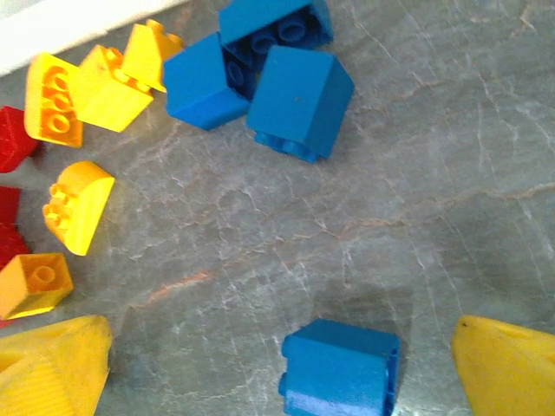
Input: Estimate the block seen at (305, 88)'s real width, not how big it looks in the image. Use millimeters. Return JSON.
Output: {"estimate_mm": 42}
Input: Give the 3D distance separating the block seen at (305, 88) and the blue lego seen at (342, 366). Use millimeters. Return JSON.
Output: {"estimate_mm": 110}
